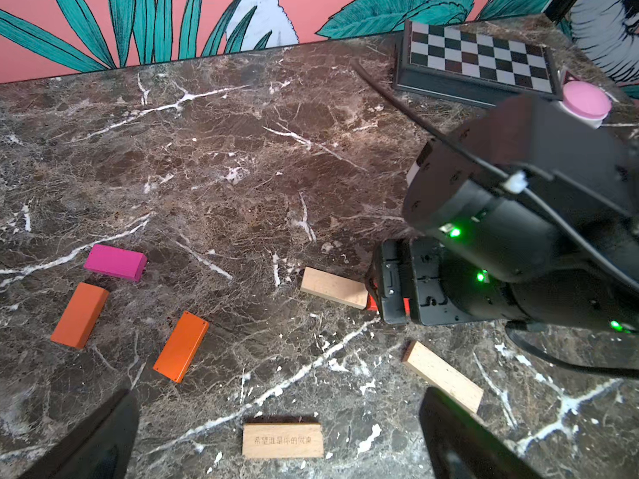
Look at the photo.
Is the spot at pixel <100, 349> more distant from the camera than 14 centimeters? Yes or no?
yes
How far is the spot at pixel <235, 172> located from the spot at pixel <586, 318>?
around 36.2 centimeters
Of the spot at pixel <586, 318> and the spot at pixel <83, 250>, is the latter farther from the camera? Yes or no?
yes
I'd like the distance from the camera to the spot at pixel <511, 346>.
around 36.4 centimeters
